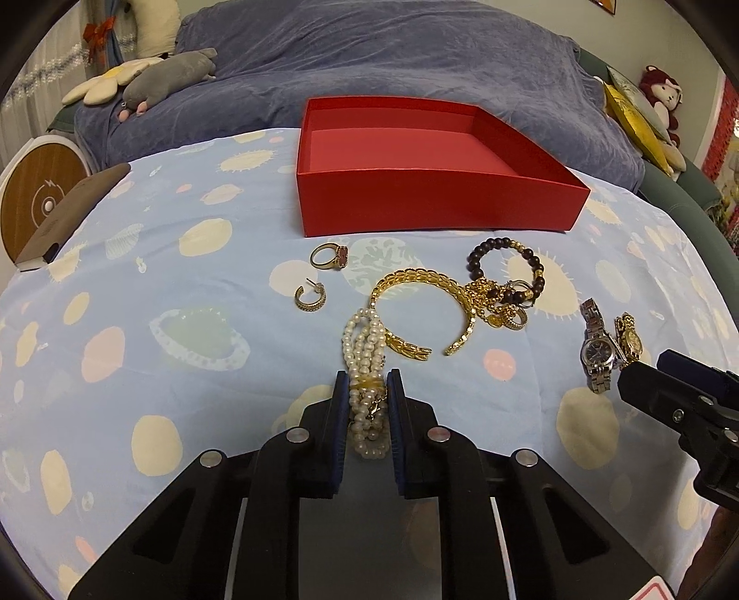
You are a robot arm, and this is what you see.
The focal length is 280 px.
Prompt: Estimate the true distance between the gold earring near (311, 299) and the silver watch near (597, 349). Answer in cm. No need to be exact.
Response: Estimated: 18 cm.

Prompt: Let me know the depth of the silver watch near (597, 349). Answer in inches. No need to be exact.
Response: The depth is 5 in.

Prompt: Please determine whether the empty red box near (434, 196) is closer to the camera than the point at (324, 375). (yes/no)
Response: No

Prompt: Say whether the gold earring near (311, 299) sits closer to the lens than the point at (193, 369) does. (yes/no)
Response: No

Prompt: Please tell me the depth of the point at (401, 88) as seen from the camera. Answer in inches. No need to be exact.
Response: Looks like 24 in.

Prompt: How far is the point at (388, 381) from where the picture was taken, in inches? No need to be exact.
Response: Maybe 4 in.

